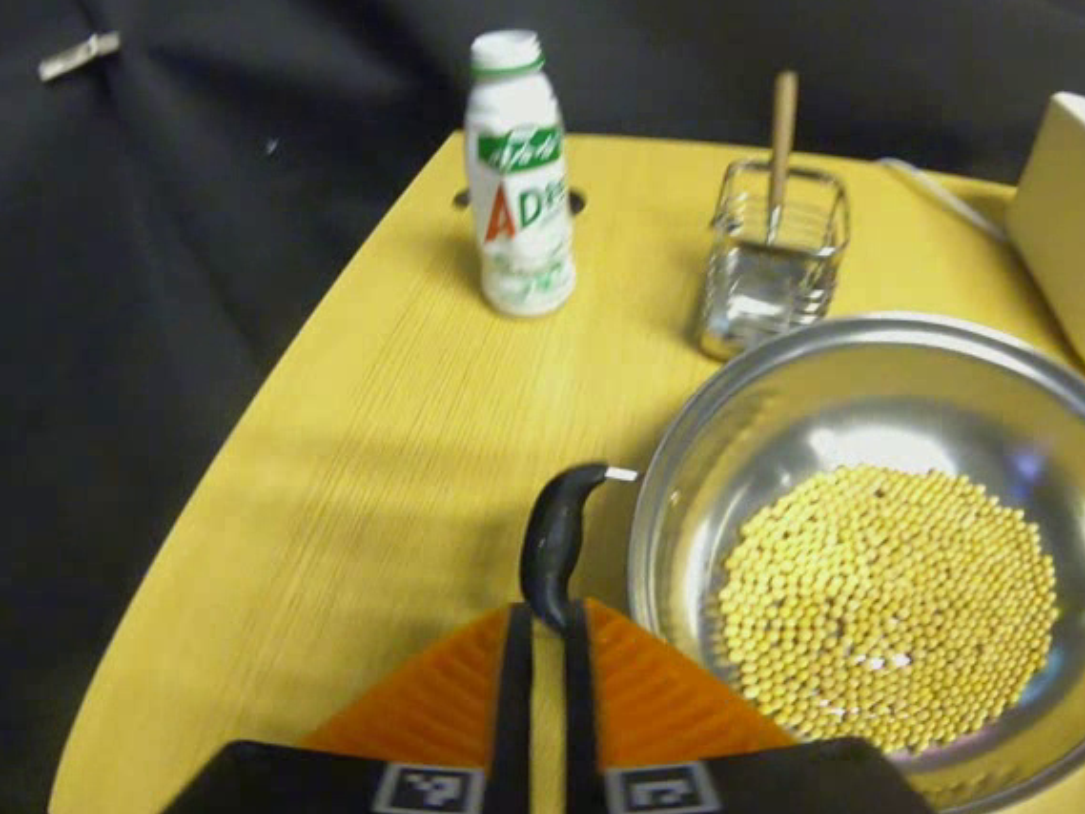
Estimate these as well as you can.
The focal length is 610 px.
To fit around the small bottle at (515, 115), the fingers should spread 5 centimetres.
The small bottle at (515, 115) sits 30 centimetres from the camera.
